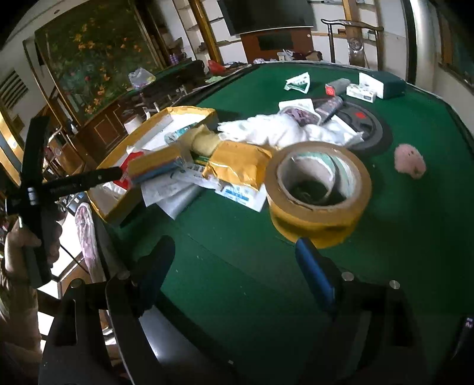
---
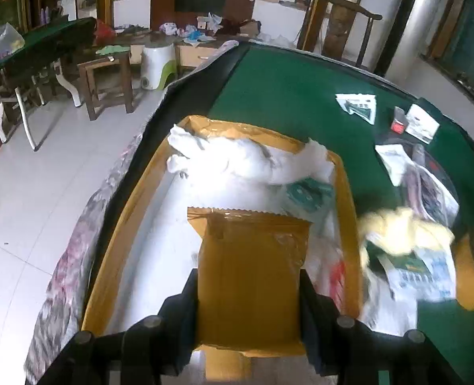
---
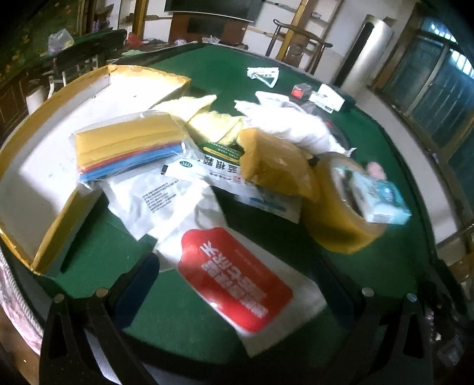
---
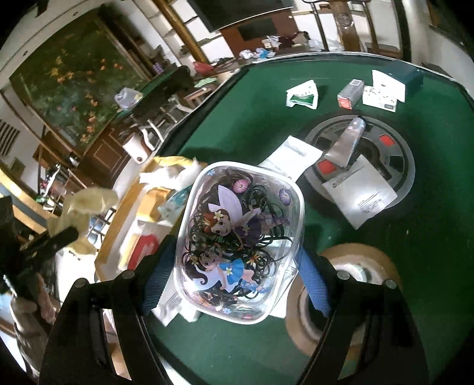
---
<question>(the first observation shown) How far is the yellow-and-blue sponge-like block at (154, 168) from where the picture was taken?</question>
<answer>~23.2 cm</answer>
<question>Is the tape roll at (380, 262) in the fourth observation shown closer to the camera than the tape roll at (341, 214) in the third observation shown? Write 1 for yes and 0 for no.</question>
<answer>1</answer>
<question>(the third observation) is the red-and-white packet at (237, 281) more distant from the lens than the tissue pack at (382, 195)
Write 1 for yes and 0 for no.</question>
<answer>0</answer>
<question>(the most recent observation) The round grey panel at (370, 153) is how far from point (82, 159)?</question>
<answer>~313.1 cm</answer>
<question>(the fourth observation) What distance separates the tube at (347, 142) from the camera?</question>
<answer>~22.5 cm</answer>
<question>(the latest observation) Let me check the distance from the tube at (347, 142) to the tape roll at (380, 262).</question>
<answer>~18.1 cm</answer>
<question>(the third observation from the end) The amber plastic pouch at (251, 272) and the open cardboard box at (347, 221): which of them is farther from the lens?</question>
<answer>the open cardboard box</answer>
